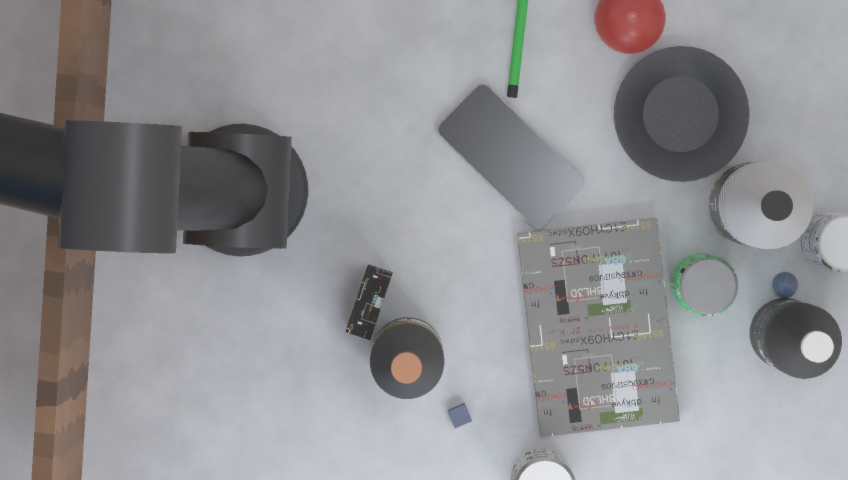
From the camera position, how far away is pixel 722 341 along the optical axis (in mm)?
3559

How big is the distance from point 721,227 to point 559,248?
7.36 inches

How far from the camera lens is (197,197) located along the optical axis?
10.325 ft

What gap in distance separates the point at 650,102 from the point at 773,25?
155 mm

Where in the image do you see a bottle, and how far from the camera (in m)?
(796, 337), 3.319 m

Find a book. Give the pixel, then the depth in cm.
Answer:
(598,327), 353.3 cm

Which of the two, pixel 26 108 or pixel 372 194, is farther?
pixel 26 108

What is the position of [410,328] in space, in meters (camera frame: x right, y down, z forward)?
(-0.014, 0.090, 3.364)

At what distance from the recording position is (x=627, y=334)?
353.3 centimetres

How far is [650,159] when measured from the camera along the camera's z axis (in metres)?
3.54

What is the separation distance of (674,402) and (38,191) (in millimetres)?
826

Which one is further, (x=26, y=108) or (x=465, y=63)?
(x=26, y=108)

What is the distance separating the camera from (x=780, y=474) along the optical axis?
11.683ft

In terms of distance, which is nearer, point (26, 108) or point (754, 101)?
point (754, 101)

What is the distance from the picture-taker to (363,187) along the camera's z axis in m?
3.56

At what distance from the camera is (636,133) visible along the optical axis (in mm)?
3545

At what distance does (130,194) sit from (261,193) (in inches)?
16.36

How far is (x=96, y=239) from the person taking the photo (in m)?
2.98

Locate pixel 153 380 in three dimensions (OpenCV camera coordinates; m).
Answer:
(-0.290, 0.151, 3.559)
